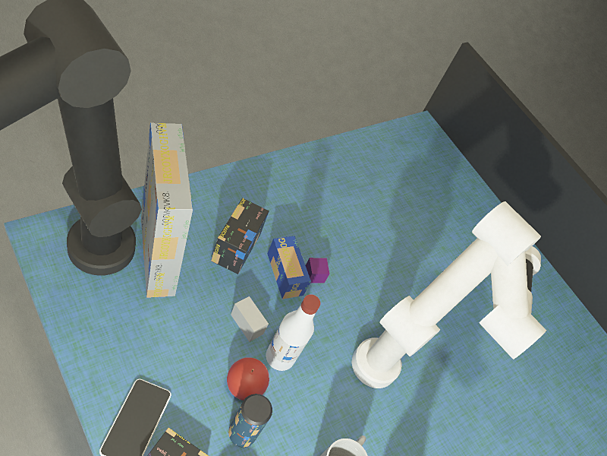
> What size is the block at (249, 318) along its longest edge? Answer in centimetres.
7.7
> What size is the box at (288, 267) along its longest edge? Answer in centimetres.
13.0
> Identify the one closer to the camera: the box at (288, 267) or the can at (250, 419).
can
